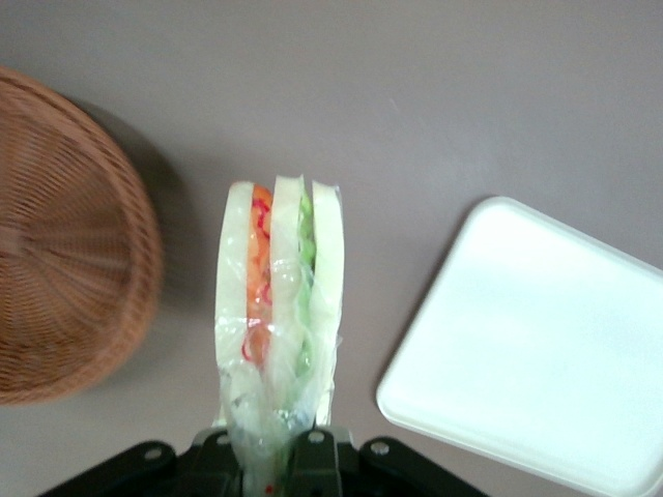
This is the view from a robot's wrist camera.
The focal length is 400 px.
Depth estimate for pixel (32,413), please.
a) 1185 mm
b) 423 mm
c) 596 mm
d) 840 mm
b)
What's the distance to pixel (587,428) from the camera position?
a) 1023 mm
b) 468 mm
b)
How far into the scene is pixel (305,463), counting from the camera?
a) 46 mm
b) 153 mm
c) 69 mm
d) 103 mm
d)
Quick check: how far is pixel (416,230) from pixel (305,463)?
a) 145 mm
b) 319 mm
b)
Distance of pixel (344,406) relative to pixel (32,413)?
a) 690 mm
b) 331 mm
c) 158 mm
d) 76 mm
b)
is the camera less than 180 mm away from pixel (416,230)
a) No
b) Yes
a)
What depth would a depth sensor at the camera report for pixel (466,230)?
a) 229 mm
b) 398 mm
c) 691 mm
b)
